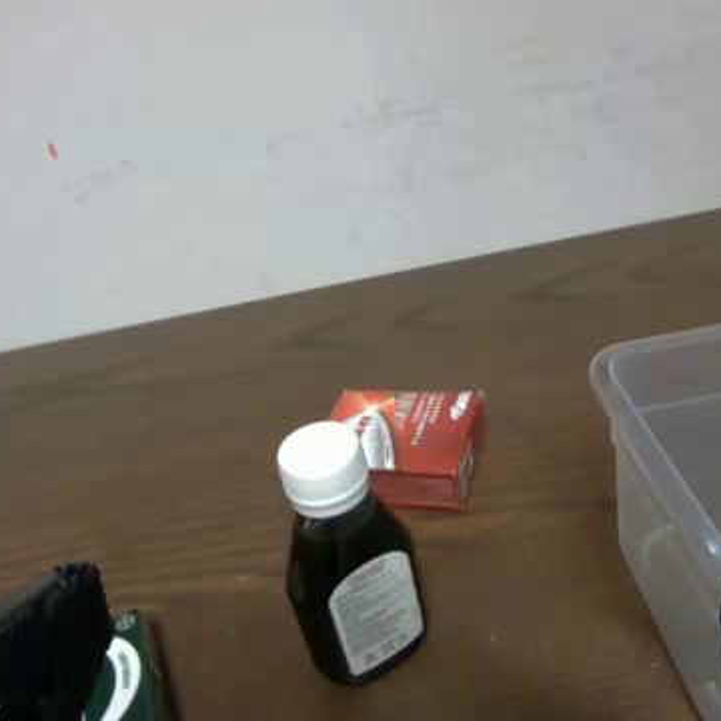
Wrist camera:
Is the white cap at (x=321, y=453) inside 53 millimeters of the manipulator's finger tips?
no
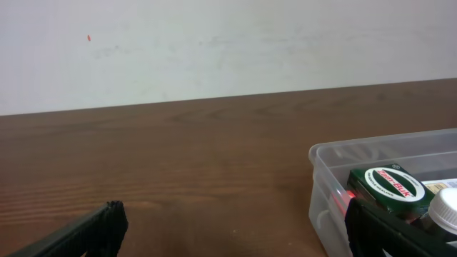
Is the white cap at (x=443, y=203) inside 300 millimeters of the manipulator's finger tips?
yes
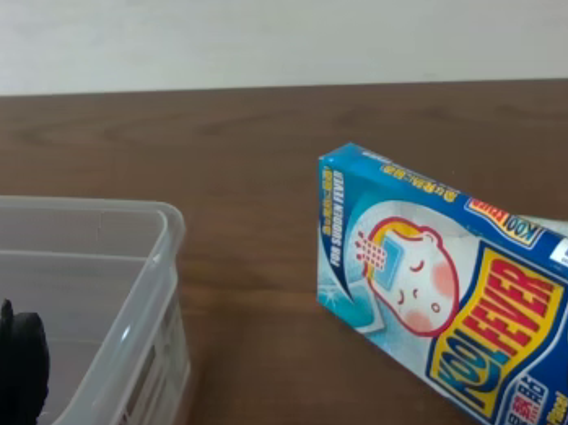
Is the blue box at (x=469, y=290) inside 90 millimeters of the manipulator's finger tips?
no
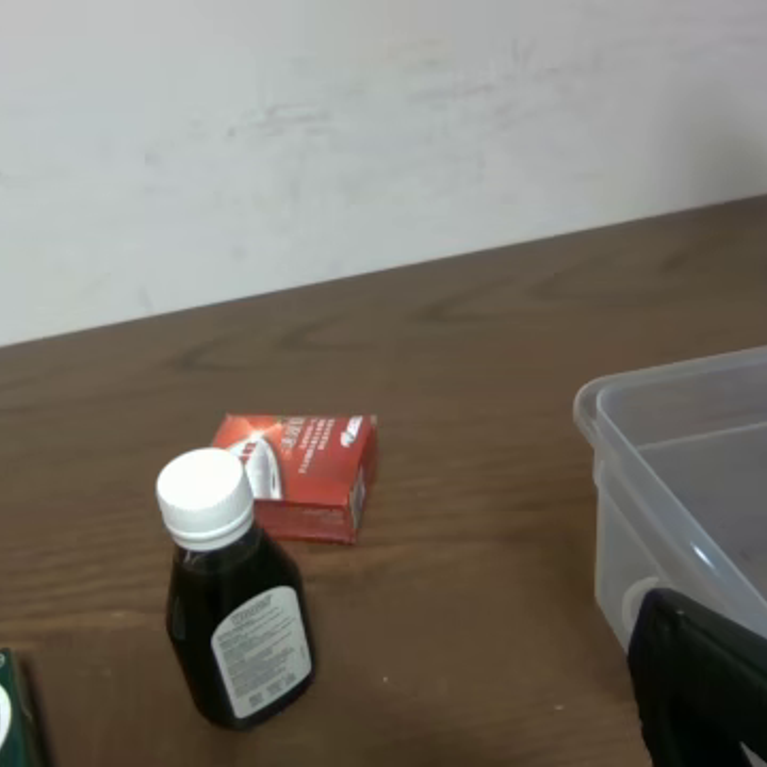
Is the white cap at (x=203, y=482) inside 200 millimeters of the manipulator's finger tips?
yes
